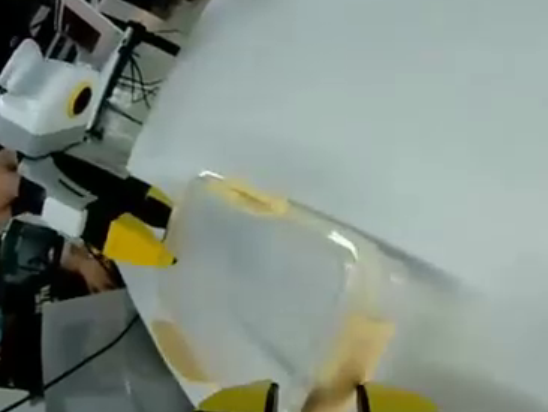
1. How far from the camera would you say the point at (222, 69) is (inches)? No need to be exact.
Approx. 18in
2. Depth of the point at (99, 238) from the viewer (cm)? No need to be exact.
Approx. 18cm
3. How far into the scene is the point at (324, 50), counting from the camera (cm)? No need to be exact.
Approx. 29cm
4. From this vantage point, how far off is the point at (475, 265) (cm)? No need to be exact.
Approx. 14cm
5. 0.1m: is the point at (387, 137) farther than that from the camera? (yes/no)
Yes
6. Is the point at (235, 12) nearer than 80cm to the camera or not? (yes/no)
Yes
